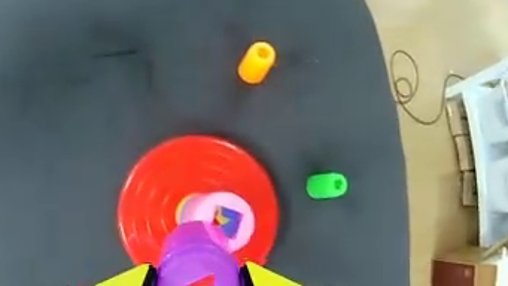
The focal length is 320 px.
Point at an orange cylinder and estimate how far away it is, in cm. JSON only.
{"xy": [258, 60], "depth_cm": 32.1}
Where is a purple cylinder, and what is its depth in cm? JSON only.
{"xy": [198, 274], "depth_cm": 10.3}
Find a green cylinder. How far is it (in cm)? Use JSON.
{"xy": [331, 185], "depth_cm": 31.0}
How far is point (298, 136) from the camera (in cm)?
36.4
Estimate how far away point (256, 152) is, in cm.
35.6
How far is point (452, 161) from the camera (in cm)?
120.1
